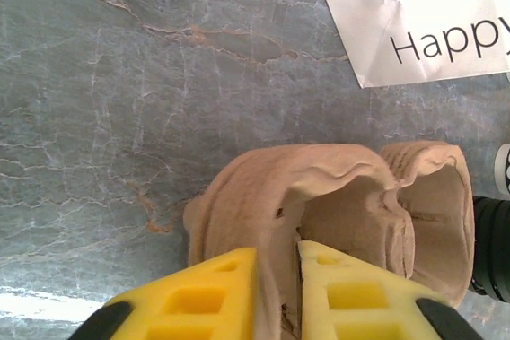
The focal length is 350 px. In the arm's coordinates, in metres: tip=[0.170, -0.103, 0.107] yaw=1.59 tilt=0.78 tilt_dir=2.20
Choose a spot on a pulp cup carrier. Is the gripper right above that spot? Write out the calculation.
Pulp cup carrier: pixel (351, 194)
Spot straight below the gripper: (218, 231)
Gap right in the image ≈ 0.081 m
Gap up in the image ≈ -0.001 m
Image right, in the arm's axes = (cos(yaw), sin(yaw)) = (cos(1.59), sin(1.59)) = (-0.019, 1.000)
Image up, in the arm's axes = (-sin(yaw), cos(yaw)) = (-1.000, -0.019)
Move = gap right × image right + gap up × image up = 0.081 × (-0.019, 1.000) + (-0.001) × (-1.000, -0.019) = (-0.001, 0.081) m
Target = tip + move = (0.170, -0.103) + (-0.001, 0.081) = (0.169, -0.022) m
Length of the move = √((-0.001)² + 0.081²) = 0.081 m
Lined up (within 0.02 m)? 0.081 ≥ 0.02, so no
